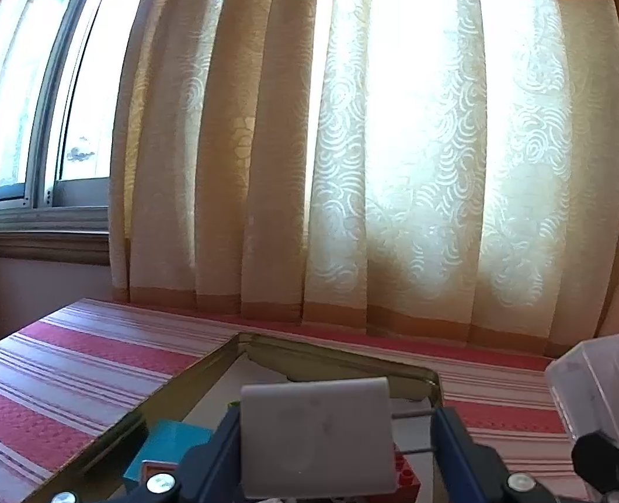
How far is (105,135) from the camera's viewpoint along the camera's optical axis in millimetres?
708

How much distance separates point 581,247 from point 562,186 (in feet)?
0.39

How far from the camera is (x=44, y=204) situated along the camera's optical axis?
0.67 metres

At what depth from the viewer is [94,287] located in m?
0.59

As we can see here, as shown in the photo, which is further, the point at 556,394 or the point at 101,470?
the point at 101,470

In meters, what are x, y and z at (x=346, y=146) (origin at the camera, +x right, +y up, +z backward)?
(0.045, 0.137, -0.450)

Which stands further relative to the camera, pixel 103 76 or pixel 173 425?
pixel 103 76

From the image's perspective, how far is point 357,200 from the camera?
46.6 cm

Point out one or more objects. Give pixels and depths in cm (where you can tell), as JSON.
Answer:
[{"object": "flat grey box", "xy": [316, 439], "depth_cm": 9.3}, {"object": "window", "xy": [54, 97]}, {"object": "teal box", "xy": [170, 442], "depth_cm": 18.2}, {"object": "gold metal tray", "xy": [77, 465], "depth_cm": 13.3}, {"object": "red brick", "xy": [401, 483]}]

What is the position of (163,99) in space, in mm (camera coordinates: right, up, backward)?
(-217, 236, -470)

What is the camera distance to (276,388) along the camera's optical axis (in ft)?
0.34

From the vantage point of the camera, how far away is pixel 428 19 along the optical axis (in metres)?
0.43

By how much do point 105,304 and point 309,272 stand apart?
345 millimetres

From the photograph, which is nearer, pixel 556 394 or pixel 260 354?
pixel 556 394

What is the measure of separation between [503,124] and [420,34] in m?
0.18

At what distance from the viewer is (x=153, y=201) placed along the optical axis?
50.3 centimetres

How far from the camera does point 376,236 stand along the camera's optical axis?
20.63 inches
